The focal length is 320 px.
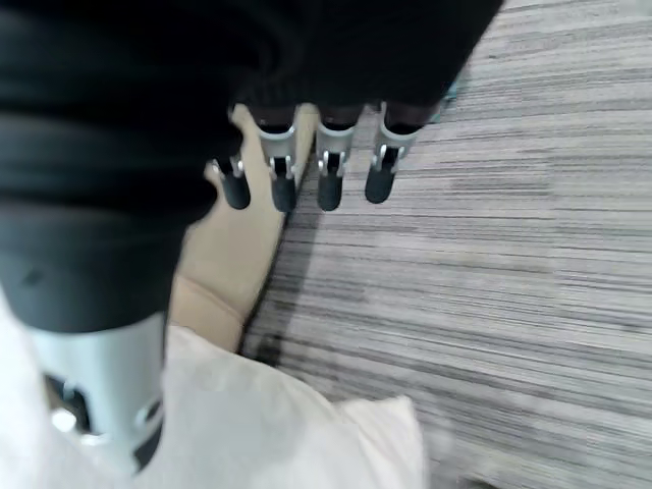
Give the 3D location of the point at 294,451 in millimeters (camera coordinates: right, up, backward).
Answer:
(-11, -138, -231)

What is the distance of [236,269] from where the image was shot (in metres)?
0.52

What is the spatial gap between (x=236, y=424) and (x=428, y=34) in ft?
0.78

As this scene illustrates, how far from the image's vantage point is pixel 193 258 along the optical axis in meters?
0.49

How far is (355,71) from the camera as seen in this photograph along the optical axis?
0.218ft

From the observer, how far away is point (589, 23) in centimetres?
55.6

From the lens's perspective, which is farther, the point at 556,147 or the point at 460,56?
the point at 556,147

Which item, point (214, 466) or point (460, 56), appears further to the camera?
point (214, 466)

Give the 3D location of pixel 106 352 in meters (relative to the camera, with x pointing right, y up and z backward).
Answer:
(-0.040, -0.018, -0.063)

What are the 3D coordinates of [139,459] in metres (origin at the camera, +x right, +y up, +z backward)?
(-0.042, -0.049, -0.079)

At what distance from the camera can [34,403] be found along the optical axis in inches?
6.55

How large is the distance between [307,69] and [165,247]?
0.04m

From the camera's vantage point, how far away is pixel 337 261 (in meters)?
0.56

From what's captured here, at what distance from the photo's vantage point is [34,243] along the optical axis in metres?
0.05

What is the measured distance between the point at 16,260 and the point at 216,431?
0.20 metres

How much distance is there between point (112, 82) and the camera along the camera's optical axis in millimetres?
44

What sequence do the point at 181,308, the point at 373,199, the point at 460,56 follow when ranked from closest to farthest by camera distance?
the point at 460,56 → the point at 373,199 → the point at 181,308

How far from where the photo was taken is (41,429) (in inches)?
6.34

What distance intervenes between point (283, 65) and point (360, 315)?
1.528ft

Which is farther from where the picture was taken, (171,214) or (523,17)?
(523,17)

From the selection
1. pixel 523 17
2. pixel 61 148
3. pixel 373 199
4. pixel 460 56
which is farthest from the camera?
pixel 523 17

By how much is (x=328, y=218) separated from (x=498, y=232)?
27.7 centimetres

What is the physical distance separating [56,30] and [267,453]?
9.53 inches
